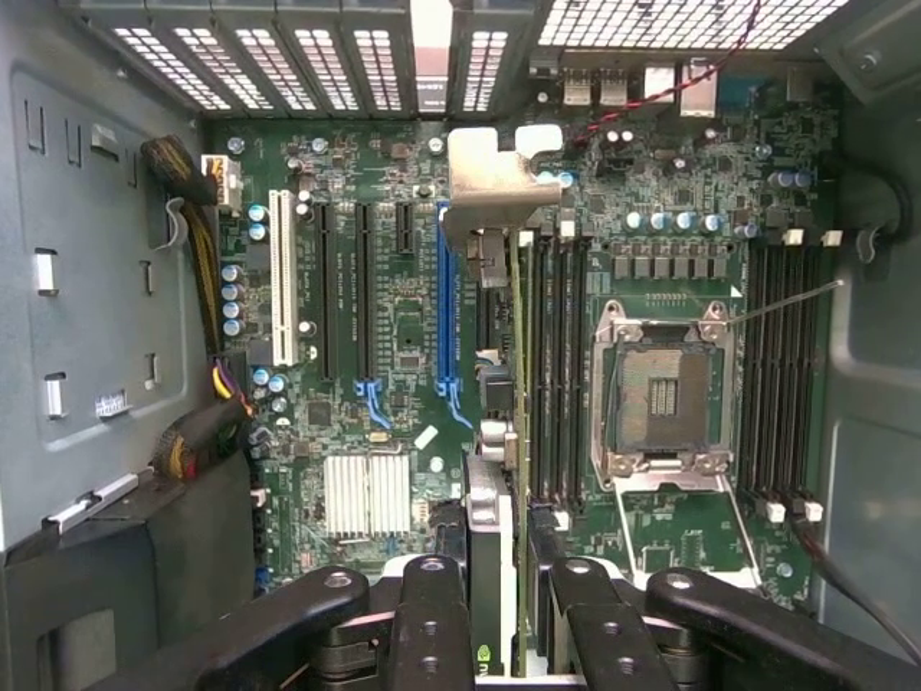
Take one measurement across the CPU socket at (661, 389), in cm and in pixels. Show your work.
True size ≈ 8.1 cm
Opposite edges: (661, 320), (661, 472)
Size in the image = 472 - 320 = 152 px
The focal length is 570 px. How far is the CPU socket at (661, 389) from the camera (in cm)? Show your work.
Depth = focal length · true size / size in the image = 570 · 8.1 / 152 = 30.4 cm
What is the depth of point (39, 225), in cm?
16.8
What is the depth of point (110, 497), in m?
0.196
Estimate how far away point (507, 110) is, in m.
0.277
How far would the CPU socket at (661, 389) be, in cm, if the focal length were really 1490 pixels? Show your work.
Depth = focal length · true size / size in the image = 1490 · 8.1 / 152 = 79.4 cm
